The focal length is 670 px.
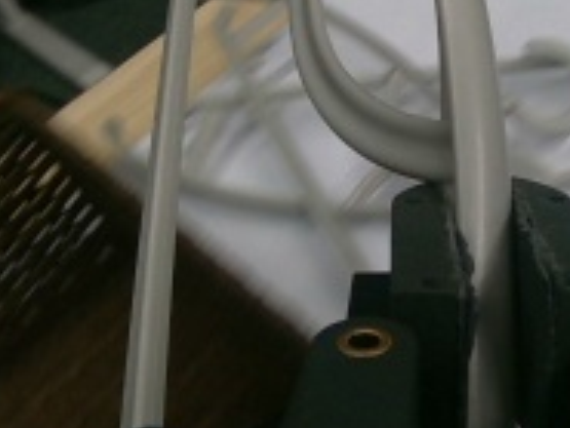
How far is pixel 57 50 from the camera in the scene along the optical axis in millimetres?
1726

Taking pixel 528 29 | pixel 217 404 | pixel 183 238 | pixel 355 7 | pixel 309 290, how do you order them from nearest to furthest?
pixel 183 238 → pixel 217 404 → pixel 309 290 → pixel 528 29 → pixel 355 7

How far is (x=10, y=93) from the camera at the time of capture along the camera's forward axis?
1.093ft

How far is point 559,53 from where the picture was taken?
1.391 feet

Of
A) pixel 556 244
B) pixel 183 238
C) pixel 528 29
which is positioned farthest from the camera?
pixel 528 29

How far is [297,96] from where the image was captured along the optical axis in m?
0.460

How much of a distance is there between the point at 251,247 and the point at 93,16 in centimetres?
157.9

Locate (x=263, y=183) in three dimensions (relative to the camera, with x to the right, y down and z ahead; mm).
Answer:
(-11, -19, 426)

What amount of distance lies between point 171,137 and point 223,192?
0.792 ft

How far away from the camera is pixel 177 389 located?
0.348 metres

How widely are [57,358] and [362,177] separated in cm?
19.3

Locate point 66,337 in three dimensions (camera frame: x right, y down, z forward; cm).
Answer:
(-11.2, 6.4, 38.2)

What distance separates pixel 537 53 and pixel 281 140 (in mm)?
184

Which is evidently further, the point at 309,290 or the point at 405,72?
the point at 405,72

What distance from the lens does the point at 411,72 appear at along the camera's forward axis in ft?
1.475

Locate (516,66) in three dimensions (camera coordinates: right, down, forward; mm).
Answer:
(155, -100, 430)

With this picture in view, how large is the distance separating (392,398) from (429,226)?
0.037 meters

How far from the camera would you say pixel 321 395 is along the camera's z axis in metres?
0.066

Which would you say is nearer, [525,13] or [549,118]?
[549,118]

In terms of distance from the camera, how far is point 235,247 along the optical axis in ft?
1.324

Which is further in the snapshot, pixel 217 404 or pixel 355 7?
pixel 355 7

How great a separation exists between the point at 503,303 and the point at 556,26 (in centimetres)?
41.6

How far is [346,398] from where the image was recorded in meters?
0.065
